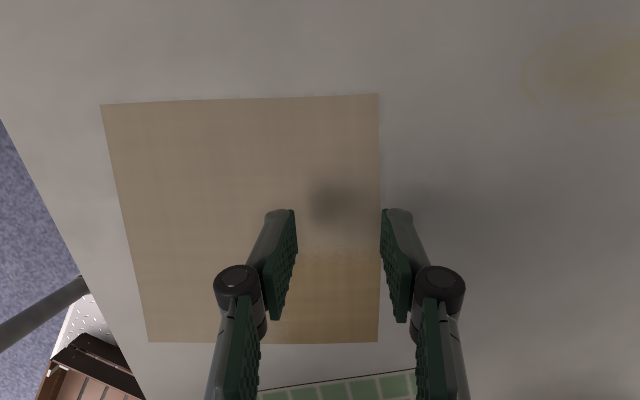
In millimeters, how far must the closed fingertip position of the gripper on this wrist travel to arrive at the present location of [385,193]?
53

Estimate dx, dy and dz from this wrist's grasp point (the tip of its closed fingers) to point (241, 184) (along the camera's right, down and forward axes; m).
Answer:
(-0.052, -0.030, 0.039)

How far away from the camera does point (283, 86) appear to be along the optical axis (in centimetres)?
16.1

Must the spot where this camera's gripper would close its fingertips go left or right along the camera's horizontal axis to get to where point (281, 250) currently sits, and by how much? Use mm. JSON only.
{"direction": "left", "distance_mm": 23}

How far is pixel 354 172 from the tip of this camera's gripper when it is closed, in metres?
0.051

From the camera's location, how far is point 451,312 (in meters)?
0.093

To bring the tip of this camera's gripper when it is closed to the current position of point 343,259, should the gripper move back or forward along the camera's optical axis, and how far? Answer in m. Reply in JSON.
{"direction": "forward", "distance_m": 0.047}

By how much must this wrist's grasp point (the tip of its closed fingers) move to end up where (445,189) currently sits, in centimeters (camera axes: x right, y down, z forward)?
(6.2, -2.7, 3.5)

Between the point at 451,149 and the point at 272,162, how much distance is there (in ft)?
0.318

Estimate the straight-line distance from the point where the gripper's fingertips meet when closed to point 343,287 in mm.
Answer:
61

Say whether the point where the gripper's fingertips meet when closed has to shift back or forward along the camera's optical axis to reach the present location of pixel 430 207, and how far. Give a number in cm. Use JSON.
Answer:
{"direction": "forward", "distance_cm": 3.8}

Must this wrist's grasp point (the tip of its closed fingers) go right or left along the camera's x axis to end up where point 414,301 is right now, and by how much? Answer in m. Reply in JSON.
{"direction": "right", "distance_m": 0.023}

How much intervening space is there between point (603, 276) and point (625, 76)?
0.109 m

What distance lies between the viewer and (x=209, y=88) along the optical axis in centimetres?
16.2

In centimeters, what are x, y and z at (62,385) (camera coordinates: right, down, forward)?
(-86.5, 62.3, 103.4)

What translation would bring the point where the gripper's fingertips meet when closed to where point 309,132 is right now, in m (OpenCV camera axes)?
(-0.013, -0.057, 0.030)

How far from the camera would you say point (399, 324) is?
19.2 cm

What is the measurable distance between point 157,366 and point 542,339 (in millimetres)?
249

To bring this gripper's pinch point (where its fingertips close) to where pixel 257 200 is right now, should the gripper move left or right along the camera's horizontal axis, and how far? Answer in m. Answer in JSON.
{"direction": "left", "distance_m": 0.043}

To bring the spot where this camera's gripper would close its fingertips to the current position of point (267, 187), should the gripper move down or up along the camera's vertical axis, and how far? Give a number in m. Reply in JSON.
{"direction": "up", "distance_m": 0.028}
